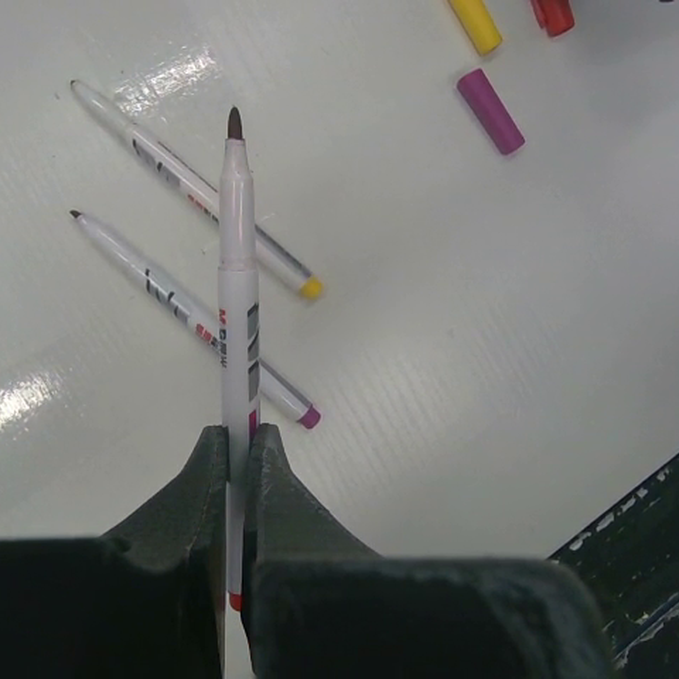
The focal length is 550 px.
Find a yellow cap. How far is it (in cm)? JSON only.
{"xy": [313, 289], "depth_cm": 23.4}
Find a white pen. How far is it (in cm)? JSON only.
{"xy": [105, 112], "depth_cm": 21.7}
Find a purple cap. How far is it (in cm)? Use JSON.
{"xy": [473, 85], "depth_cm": 24.9}
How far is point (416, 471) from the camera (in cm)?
25.5
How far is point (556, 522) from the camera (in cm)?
27.3
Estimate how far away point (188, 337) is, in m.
0.230
